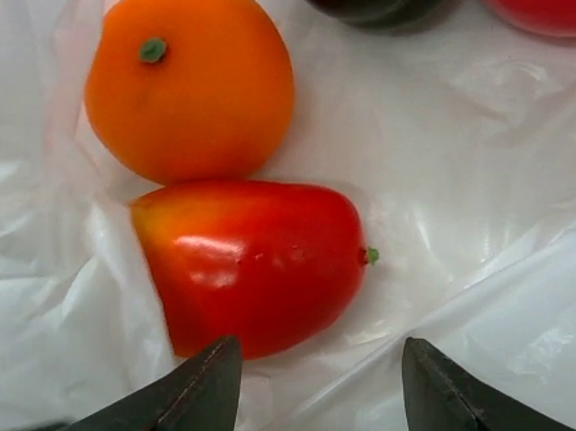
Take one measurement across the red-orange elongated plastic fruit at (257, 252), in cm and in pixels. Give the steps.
True span ≈ 6.0 cm
Edges: (234, 179), (289, 348)
Span in pixels = √((289 - 234)² + (348 - 179)²) = 178 px
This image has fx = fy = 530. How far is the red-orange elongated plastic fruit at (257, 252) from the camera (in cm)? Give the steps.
Distance = focal length × true span / span in pixels = 530 × 6.0 / 178 = 17.9 cm
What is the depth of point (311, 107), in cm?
20.9
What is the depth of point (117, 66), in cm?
17.1
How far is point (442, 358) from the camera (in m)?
0.12
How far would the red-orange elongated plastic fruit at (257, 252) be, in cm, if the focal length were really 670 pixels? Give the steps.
Distance = focal length × true span / span in pixels = 670 × 6.0 / 178 = 22.6 cm
